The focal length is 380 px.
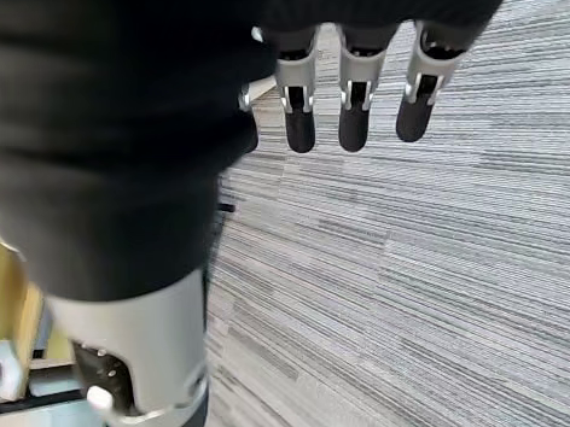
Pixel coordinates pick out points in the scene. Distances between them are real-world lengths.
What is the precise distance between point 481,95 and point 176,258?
2.404 feet

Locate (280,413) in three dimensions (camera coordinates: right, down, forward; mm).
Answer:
(-9, 459, 859)

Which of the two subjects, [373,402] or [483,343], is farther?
[373,402]

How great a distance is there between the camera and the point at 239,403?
960 millimetres

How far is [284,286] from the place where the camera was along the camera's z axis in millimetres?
915

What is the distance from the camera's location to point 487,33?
2.210 ft

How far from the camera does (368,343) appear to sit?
0.734 metres

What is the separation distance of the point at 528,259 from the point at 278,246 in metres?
0.538

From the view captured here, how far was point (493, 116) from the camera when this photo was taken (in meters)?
0.646

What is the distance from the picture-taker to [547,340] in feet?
1.774

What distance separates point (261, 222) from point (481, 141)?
554 millimetres

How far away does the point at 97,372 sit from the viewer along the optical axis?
67 millimetres

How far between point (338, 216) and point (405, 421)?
1.347 ft

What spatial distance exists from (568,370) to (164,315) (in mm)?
642

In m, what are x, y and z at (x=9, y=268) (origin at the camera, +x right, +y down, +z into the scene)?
(-0.711, 0.142, 0.966)

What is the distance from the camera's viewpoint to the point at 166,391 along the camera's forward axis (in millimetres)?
74

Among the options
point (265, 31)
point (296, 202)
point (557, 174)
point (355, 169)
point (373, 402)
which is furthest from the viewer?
point (296, 202)

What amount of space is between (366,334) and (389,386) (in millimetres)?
99

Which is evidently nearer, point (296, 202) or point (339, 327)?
point (339, 327)

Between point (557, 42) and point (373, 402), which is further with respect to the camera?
point (373, 402)

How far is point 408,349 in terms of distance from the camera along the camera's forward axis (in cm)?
67.9

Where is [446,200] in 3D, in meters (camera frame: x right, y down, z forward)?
(0.288, -0.023, 0.677)

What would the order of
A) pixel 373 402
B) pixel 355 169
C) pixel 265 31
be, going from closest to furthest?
pixel 265 31
pixel 373 402
pixel 355 169
